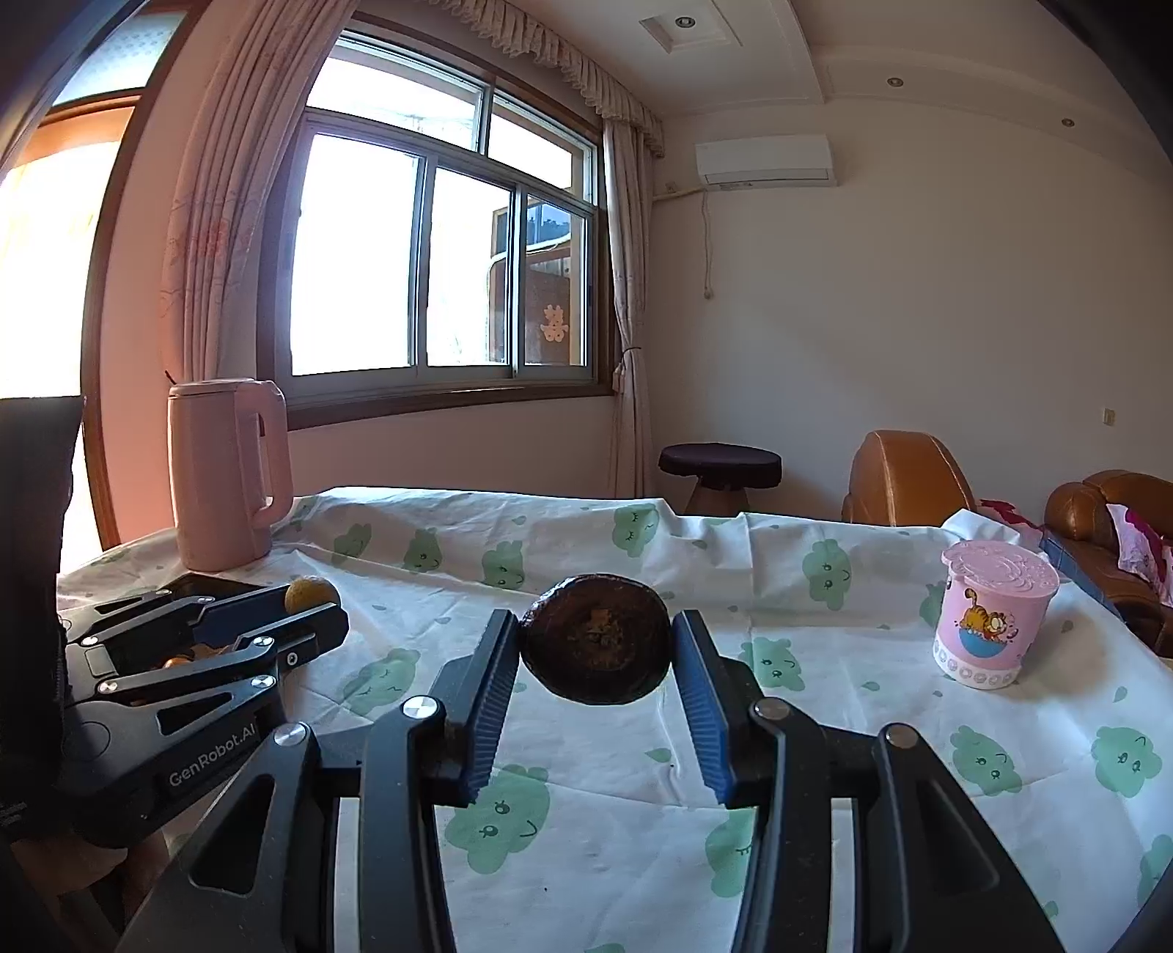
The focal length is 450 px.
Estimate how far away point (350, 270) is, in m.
1.173
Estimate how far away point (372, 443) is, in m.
1.296
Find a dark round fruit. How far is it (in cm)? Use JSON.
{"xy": [596, 640], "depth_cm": 11.3}
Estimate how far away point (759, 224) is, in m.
2.032
